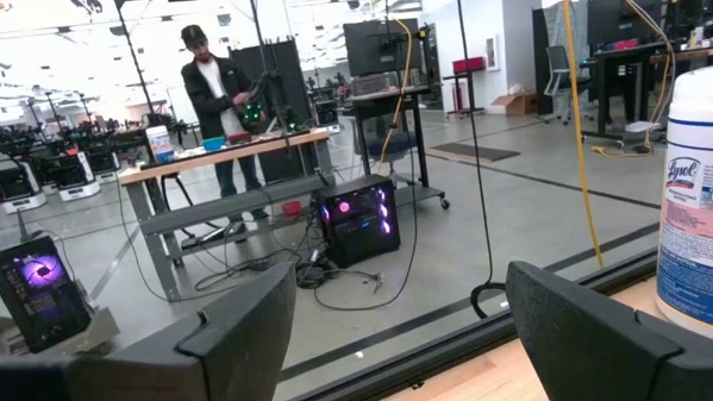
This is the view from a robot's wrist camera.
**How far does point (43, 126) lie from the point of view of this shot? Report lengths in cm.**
It's about 386.1 centimetres away.

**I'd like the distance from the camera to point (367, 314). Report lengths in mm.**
Estimated at 1776 millimetres.

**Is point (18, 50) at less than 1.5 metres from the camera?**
No.

